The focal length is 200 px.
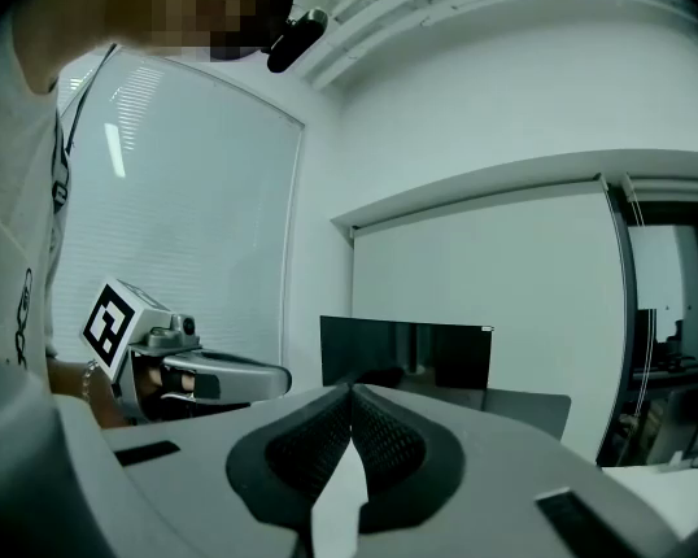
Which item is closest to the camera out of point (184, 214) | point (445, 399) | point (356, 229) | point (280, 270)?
point (445, 399)

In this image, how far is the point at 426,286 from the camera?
91.3 centimetres

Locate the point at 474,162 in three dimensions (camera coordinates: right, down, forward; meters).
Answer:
(0.514, -0.484, 0.668)

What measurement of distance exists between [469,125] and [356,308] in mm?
1147

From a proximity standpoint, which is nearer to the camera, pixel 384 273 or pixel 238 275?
pixel 238 275

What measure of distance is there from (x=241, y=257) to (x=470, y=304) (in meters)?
1.040

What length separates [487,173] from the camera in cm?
65.7

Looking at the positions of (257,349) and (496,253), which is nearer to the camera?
(496,253)

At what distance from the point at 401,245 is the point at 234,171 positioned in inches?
36.73

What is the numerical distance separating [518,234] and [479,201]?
0.230 m

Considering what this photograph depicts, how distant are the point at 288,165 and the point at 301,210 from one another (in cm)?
29.3

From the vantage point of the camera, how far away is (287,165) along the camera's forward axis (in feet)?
3.414

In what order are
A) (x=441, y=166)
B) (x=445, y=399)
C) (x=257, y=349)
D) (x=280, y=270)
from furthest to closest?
(x=280, y=270), (x=257, y=349), (x=441, y=166), (x=445, y=399)

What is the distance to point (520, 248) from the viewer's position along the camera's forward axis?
64.5 centimetres

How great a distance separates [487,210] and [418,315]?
586 millimetres

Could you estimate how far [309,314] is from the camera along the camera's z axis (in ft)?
3.493

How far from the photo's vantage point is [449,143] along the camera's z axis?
2.455 feet

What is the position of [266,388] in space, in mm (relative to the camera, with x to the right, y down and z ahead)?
(-65, 85, 134)

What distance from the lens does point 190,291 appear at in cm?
67.0

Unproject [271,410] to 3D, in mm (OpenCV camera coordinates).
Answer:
(-33, 56, 71)

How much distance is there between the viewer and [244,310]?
0.831m

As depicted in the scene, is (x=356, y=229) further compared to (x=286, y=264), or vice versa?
(x=356, y=229)

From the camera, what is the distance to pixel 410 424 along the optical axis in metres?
0.061
